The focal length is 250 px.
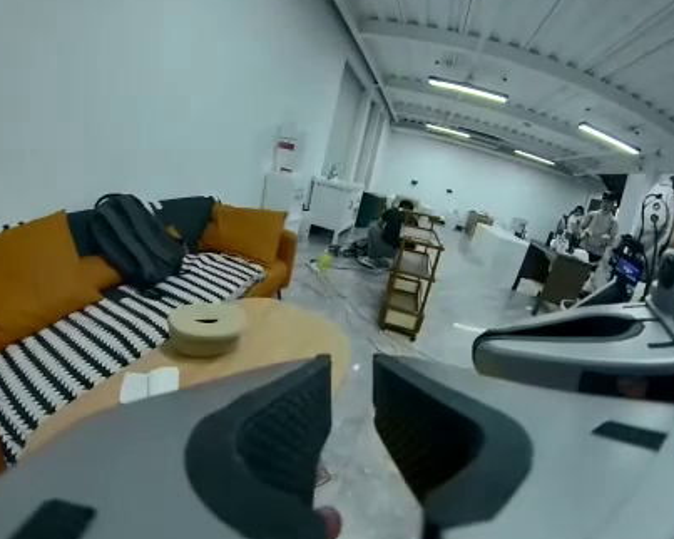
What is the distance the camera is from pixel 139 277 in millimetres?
914

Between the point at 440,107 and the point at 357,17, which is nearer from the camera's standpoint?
the point at 357,17

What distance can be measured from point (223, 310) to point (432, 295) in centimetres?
219.9

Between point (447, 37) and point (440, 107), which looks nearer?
point (447, 37)

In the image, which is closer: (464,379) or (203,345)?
(464,379)

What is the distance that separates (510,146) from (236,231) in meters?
5.12

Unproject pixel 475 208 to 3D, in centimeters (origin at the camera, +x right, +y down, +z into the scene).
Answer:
(273.3, -114.8, 443.9)

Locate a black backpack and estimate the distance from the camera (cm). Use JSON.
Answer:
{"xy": [134, 240], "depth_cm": 95.4}

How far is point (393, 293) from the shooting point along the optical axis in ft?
7.09

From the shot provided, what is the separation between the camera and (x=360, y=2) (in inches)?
72.05

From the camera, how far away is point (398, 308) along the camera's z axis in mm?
1725

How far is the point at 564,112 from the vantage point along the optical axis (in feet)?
8.89

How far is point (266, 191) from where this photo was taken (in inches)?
84.72

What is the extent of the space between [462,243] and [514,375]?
500.7 cm

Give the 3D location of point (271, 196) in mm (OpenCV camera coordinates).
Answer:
(-589, -641, 2157)

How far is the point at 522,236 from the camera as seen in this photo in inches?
158.95

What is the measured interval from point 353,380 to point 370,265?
1.64m

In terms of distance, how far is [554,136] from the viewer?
3.41m
